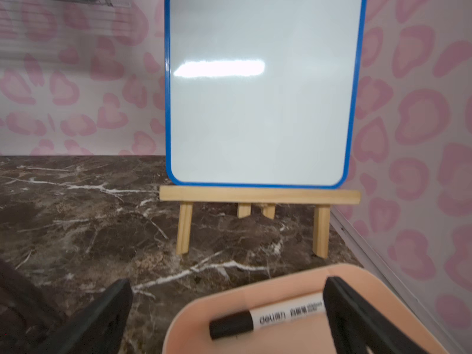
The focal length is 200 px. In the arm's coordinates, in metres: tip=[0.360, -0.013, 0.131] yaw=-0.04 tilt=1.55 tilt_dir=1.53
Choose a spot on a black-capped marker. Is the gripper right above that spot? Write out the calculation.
Black-capped marker: at (265, 319)
Going straight down, the gripper lands: below the picture
Error right in the picture ≈ 0.040 m
Error up in the picture ≈ 0.043 m
Picture right, in the arm's axes = (cos(yaw), sin(yaw)) = (cos(-0.04), sin(-0.04)) = (0.999, -0.040)
Picture up, in the arm's axes = (-sin(yaw), cos(yaw)) = (0.040, 0.999)
Move = error right · picture right + error up · picture up = 0.040 · (0.999, -0.040) + 0.043 · (0.040, 0.999) = (0.042, 0.041) m
New position = tip + move = (0.360, -0.013) + (0.042, 0.041) = (0.402, 0.028) m
Distance to move = √(0.042² + 0.041²) = 0.059 m
Lined up (within 0.02 m)? 0.059 ≥ 0.02, so no
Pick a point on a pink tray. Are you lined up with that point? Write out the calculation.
Pink tray: at (280, 282)
Going straight down, the gripper lands: below the picture
Error right in the picture ≈ 0.055 m
Error up in the picture ≈ 0.059 m
Picture right, in the arm's axes = (cos(yaw), sin(yaw)) = (cos(-0.04), sin(-0.04)) = (0.999, -0.040)
Picture up, in the arm's axes = (-sin(yaw), cos(yaw)) = (0.040, 0.999)
Move = error right · picture right + error up · picture up = 0.055 · (0.999, -0.040) + 0.059 · (0.040, 0.999) = (0.057, 0.057) m
New position = tip + move = (0.360, -0.013) + (0.057, 0.057) = (0.417, 0.044) m
Distance to move = √(0.057² + 0.057²) = 0.081 m
Lined up (within 0.02 m)? 0.081 ≥ 0.02, so no
